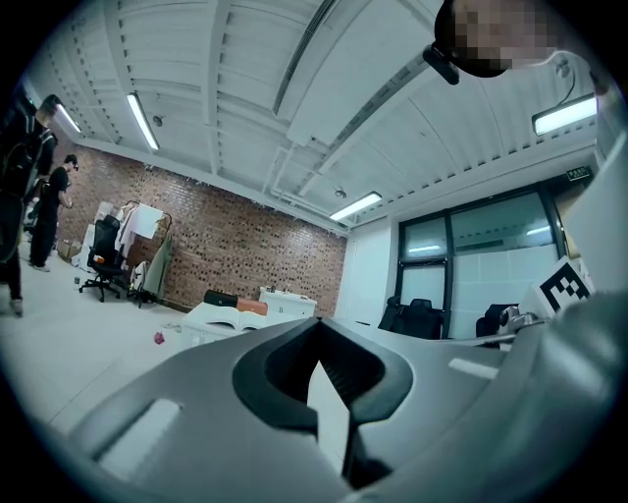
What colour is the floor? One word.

White

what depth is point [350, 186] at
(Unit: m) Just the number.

2.52

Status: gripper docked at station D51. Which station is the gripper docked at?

The gripper is docked at station D51.

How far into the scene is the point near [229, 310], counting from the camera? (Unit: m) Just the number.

0.80

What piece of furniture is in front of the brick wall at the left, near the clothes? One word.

Chair

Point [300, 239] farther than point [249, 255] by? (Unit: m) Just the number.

0.54

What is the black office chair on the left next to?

A rack of hanging clothes

